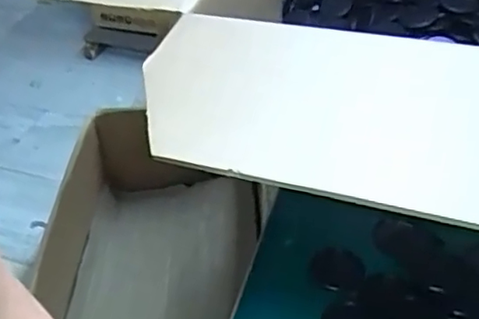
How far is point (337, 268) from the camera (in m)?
0.588
